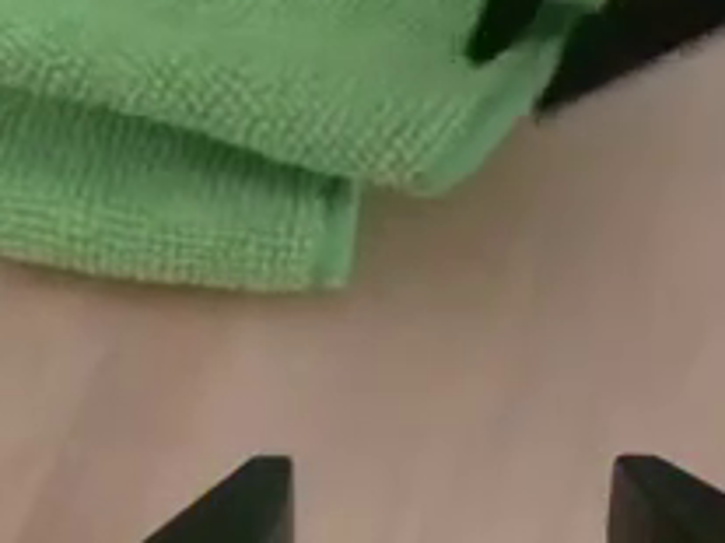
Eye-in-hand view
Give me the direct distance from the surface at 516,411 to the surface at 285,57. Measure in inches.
approx. 2.6in
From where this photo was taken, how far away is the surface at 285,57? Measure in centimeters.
approx. 17.5cm
